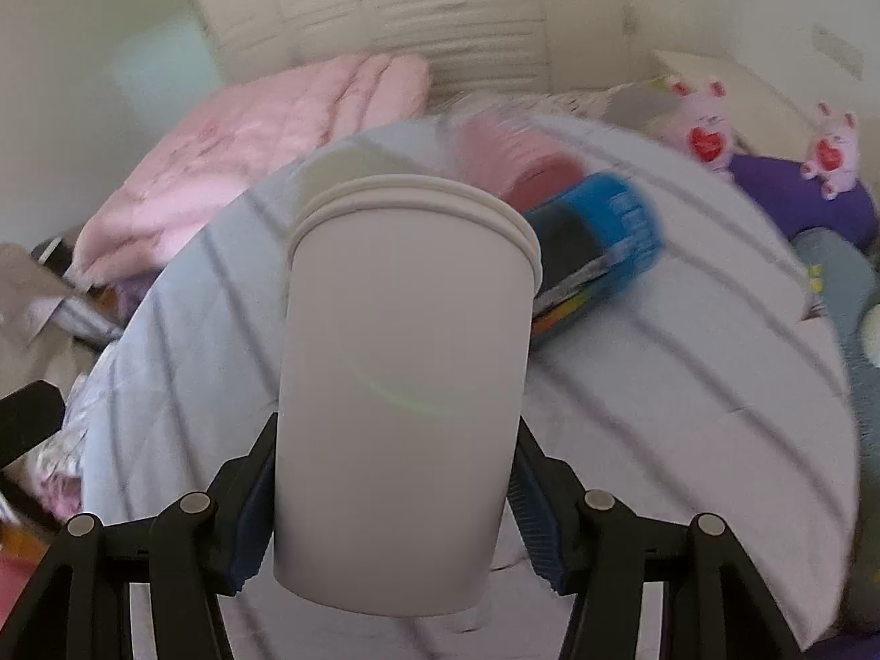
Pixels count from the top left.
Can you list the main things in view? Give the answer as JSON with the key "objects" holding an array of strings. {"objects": ["black gripper", "white cup", "blue and black cylindrical container", "pink cylindrical object", "round table with a striped cover", "pink quilted bedding", "two pink plush toys with red hearts"]}
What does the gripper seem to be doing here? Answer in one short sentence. The gripper is holding a white cup above a round, striped surface.
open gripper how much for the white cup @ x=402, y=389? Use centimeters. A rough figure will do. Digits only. 5
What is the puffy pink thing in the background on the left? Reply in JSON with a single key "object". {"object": "folded quilt or padded blanket"}
